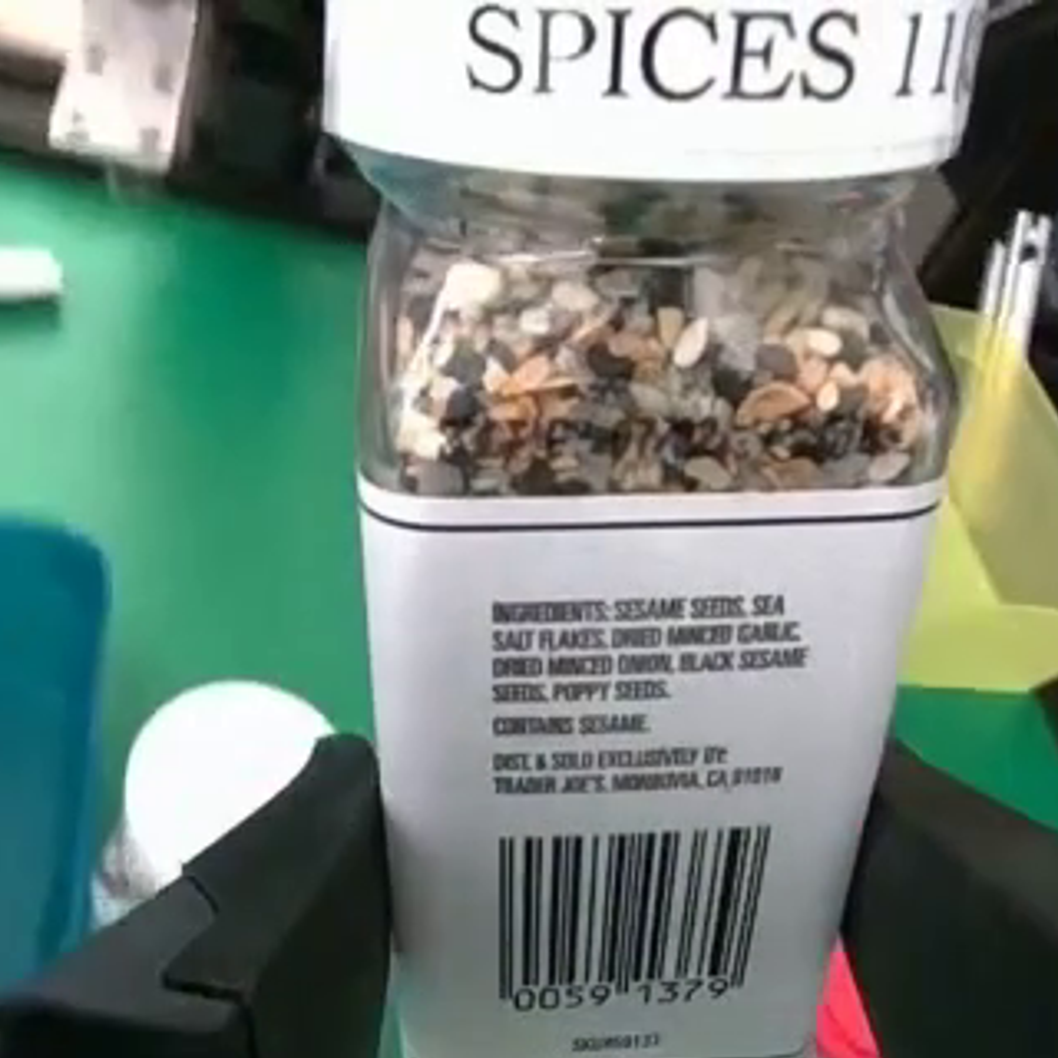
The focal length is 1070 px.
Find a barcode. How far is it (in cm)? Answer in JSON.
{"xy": [626, 910], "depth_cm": 9.0}
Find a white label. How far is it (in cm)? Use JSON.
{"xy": [633, 514], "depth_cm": 7.2}
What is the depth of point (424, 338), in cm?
6.9
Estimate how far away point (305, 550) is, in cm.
39.2
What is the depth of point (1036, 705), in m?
0.474
